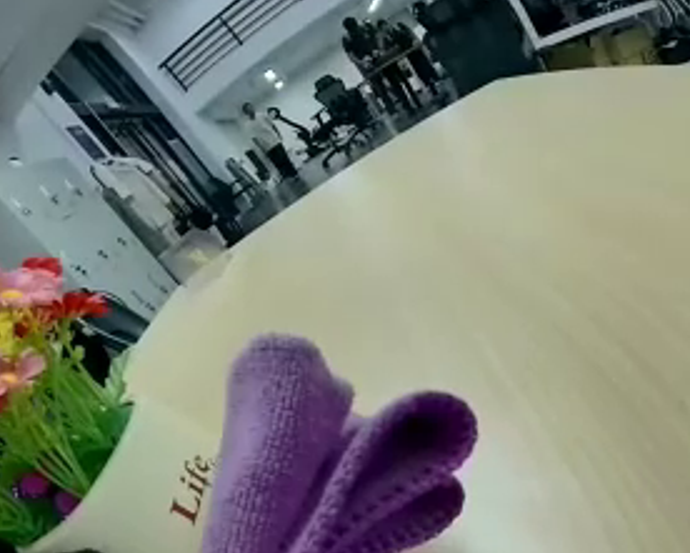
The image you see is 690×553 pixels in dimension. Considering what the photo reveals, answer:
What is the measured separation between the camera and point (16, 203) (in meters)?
1.68

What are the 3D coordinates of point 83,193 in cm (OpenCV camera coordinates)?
(-178.5, -69.2, 235.2)

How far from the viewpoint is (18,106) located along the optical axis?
2513mm

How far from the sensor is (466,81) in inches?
85.21

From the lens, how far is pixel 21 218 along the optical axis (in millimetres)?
1650

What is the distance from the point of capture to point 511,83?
849 mm

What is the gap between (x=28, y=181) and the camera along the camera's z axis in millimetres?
1884

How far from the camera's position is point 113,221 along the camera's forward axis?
252.1 centimetres

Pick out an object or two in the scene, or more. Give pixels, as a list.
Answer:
- pot [176,471]

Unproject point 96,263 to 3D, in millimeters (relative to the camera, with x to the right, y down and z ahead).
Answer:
(-1503, -154, 2056)

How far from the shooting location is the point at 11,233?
1646 millimetres
